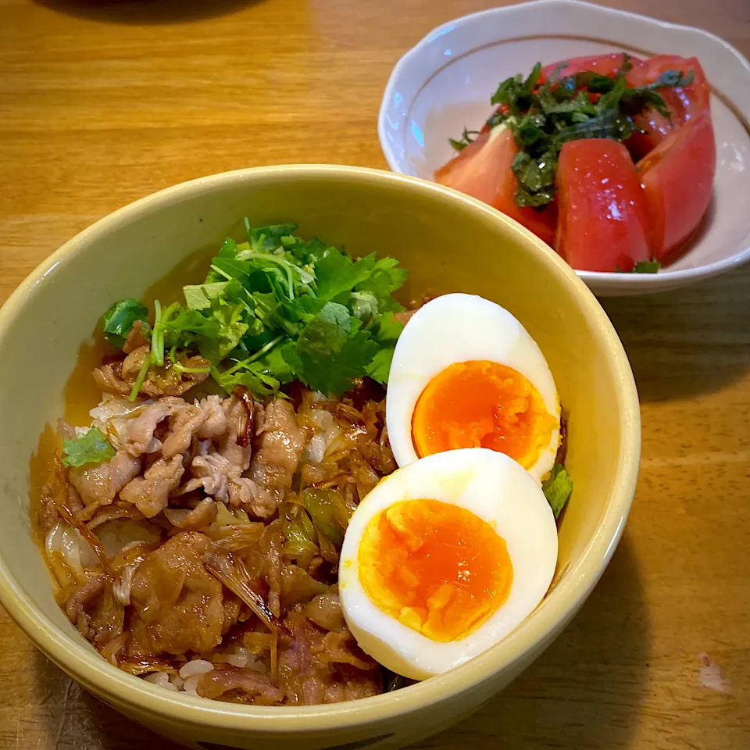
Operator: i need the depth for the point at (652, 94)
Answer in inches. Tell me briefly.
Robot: 13.2 inches, roughly.
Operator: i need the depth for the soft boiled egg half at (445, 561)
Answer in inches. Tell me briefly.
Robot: 9.1 inches, roughly.
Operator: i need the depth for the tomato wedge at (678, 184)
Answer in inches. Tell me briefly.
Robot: 12.3 inches, roughly.
